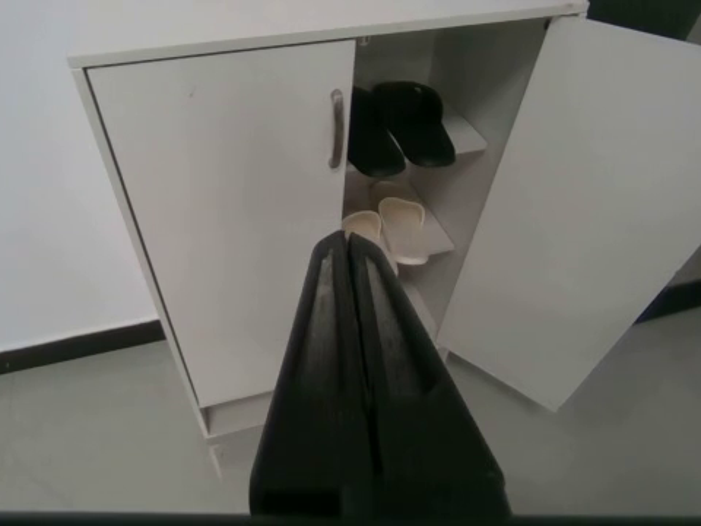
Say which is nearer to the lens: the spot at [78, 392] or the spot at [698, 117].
The spot at [698, 117].
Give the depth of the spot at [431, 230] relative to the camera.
Around 91.3 centimeters.
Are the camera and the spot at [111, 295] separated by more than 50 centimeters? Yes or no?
Yes.
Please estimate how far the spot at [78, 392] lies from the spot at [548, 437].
Around 103.1 centimeters.
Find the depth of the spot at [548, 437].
Around 107.3 centimeters.
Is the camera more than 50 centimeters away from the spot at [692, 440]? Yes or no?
Yes.
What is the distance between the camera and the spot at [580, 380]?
Around 82.6 centimeters.
